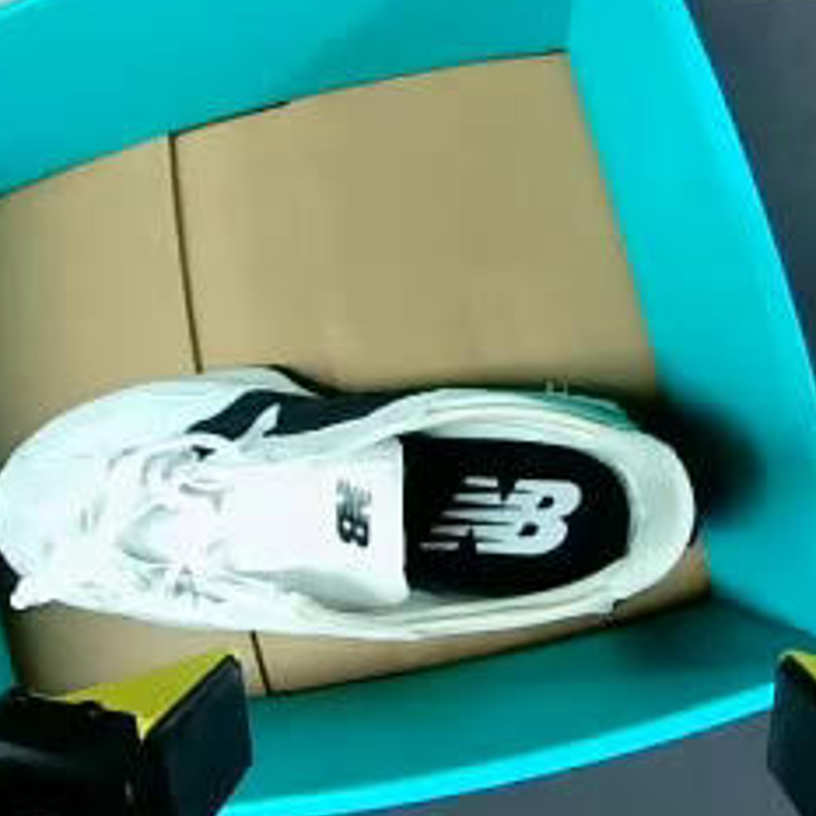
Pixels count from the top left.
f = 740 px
Operator: To make 'the tongue is ___ the camera than the shoebox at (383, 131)' false, which would you put in the blank, farther from or closer to?
a: closer to
b: farther from
Robot: b
Operator: If a bug swapped left and right in a detector, which object would it wrongly call the left one, the shoebox or the white logo?
a: the shoebox
b: the white logo
Robot: b
Operator: If the shoe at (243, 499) were mistakenly moved to exactly where the shoebox is, would it shift to the left or right?
a: left
b: right
Robot: b
Operator: Looking from the camera, where would a wedge on the shoe stop it from drifting sideways into the white logo, left or right?
a: left
b: right
Robot: b
Operator: With equal real widths, which would appear wider in the image: the shoebox or the shoe?
a: the shoebox
b: the shoe
Robot: b
